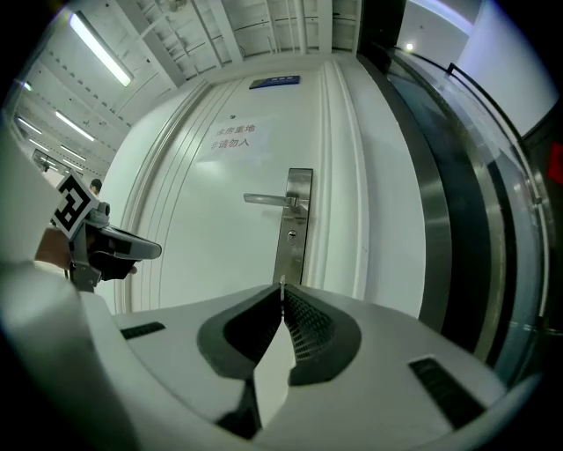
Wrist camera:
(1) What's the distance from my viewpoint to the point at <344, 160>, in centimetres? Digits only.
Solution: 32.4
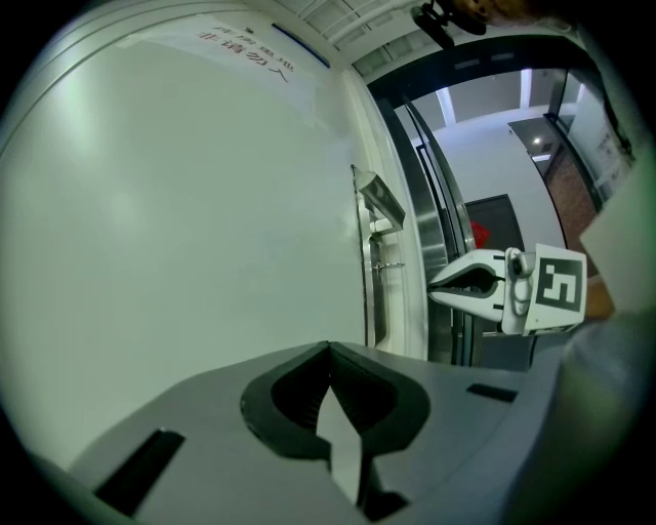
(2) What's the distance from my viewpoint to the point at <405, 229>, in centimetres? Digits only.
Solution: 32.5
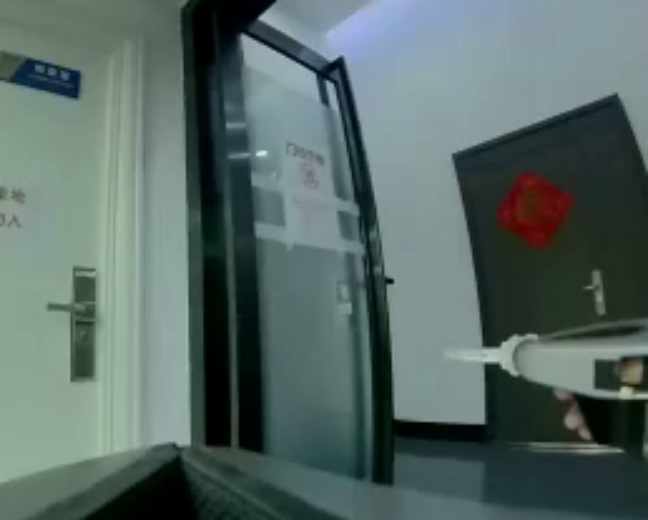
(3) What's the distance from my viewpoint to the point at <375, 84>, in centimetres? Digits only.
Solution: 461.5
